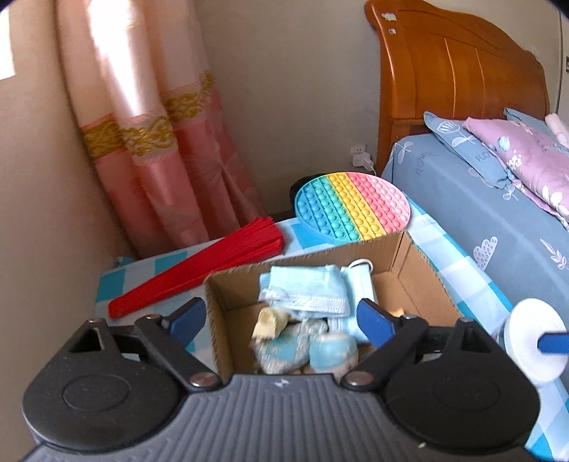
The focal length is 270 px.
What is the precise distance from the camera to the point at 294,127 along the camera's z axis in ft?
3.36

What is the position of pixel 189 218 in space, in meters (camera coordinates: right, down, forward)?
(-0.166, -0.036, 0.451)

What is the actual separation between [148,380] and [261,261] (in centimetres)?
31.3

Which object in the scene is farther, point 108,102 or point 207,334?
point 108,102

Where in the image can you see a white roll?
(537, 337)

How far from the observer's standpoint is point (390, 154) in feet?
3.27

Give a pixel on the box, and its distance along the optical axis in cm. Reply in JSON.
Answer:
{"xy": [419, 280], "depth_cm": 26.9}

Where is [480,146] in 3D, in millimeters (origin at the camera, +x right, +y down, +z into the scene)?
(716, -332, 714)

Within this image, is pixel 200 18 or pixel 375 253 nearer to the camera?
pixel 375 253

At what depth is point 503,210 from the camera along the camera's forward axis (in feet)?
1.87

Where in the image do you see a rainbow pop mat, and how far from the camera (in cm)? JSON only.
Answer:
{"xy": [350, 206], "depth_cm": 42.8}

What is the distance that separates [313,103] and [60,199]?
0.97 meters

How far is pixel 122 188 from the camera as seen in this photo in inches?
17.24

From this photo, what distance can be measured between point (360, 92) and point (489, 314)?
1038 millimetres

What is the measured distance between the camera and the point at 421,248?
1.187 feet

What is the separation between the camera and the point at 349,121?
1.07 metres

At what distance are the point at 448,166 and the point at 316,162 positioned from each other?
0.59 meters

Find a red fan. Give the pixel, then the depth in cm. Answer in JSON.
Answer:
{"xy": [199, 270], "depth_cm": 35.0}

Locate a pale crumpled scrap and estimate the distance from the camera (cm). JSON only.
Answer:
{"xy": [268, 321], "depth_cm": 23.9}

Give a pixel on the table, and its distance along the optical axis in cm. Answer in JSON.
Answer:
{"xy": [458, 270], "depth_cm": 32.0}

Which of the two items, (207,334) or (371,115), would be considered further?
(371,115)

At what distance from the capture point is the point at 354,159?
118.3cm

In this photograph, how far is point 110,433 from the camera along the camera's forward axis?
0.115 feet
